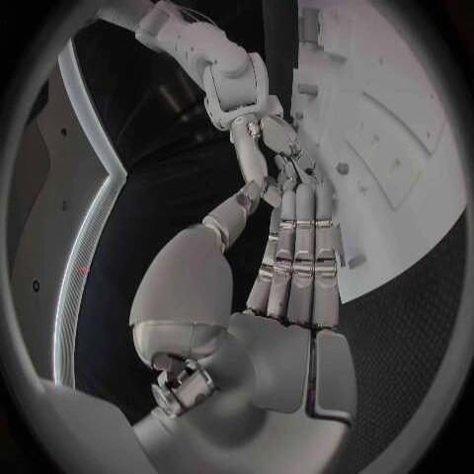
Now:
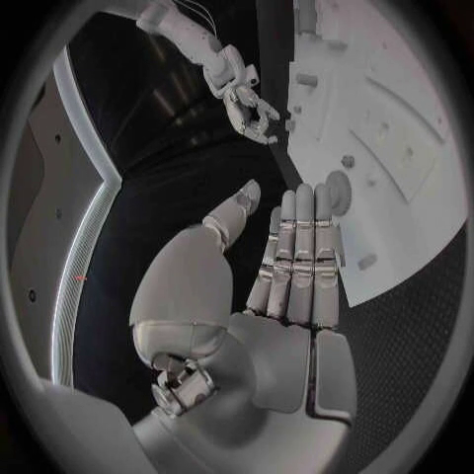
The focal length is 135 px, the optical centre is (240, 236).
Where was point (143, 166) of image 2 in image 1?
[148, 161]
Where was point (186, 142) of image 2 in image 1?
[191, 139]
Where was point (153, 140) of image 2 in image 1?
[158, 136]
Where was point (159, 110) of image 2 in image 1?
[165, 106]
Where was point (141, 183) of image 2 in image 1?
[146, 177]
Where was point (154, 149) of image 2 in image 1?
[159, 145]
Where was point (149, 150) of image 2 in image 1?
[154, 145]
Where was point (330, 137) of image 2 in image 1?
[327, 145]
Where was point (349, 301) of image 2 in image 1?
[341, 298]
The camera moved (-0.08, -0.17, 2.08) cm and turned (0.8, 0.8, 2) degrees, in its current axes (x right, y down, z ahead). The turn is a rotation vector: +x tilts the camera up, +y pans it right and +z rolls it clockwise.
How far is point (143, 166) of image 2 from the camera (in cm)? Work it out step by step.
Match in image 1: (148, 161)
Lens distortion: too large to triangulate
Estimated depth ≈ 116.6 cm
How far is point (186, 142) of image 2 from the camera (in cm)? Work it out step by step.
Match in image 1: (191, 139)
Lens distortion: too large to triangulate
Estimated depth ≈ 117.4 cm
